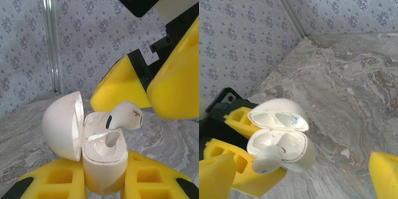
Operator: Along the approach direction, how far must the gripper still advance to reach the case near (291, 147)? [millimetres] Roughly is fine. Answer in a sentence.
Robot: Along the gripper's pointing direction, the case near (291, 147) lies ahead of the fingertips by 6 mm.
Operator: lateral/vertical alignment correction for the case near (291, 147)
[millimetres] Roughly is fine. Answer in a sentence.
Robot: The gripper is lined up with the case near (291, 147) once it moves 6 mm to the left and 5 mm up.
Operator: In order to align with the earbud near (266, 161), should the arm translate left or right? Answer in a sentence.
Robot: In this image, the earbud near (266, 161) sits on the gripper's left.
